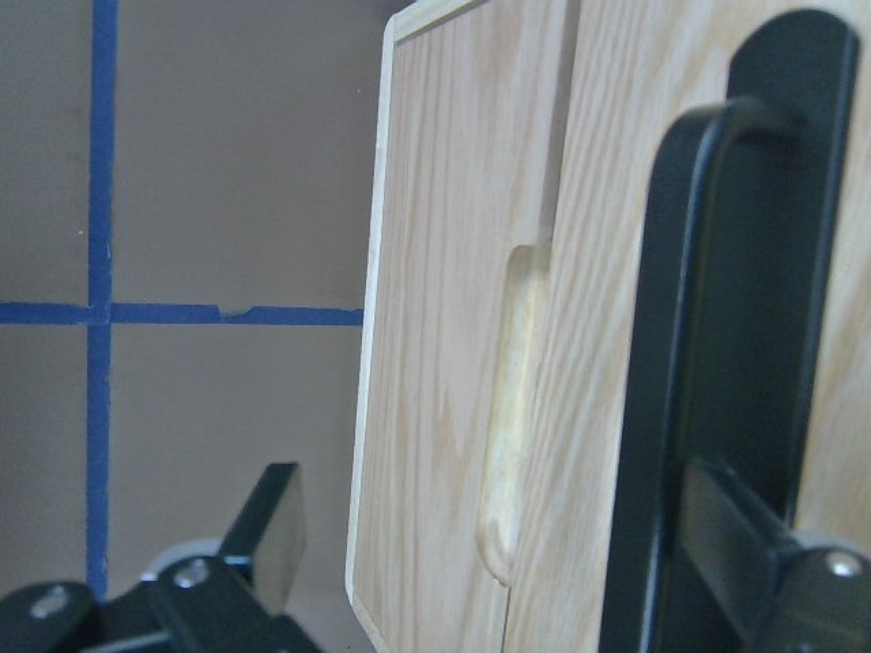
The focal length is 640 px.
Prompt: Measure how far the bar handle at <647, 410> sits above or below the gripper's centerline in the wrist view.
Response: 2 cm up.

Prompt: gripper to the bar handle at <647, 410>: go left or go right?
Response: Right.

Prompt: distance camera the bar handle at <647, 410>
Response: 14 cm.

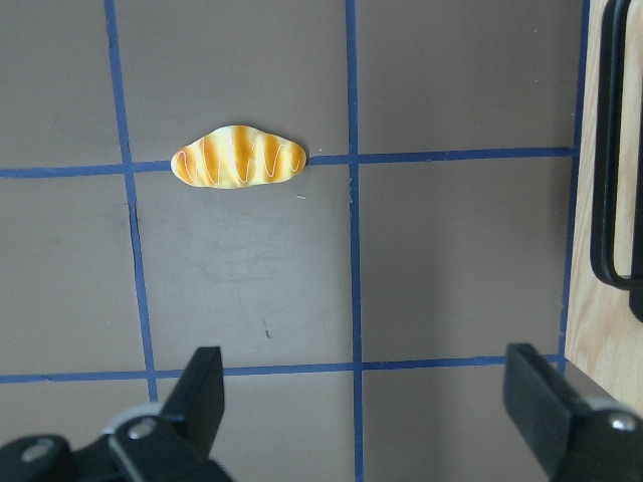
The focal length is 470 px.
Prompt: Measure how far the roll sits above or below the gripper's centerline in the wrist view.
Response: 5 cm up.

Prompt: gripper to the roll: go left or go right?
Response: Left.

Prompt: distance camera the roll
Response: 47 cm.

